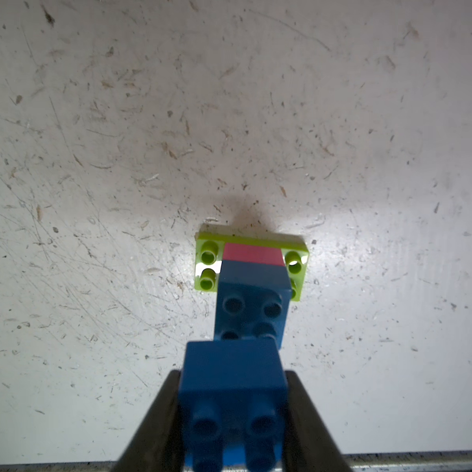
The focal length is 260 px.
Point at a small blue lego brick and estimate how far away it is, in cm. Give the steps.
Position in the image: (233, 382)
Opposite edges: (179, 405), (286, 405)
Size in the image = 286 - 179 = 107 px
Physical size ≈ 2.9 cm
Distance from the camera = focal length × physical size / size in the image = 260 × 2.9 / 107 = 7.0 cm
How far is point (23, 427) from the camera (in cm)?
22.4
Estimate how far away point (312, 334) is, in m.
0.18
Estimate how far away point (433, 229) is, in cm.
14.6
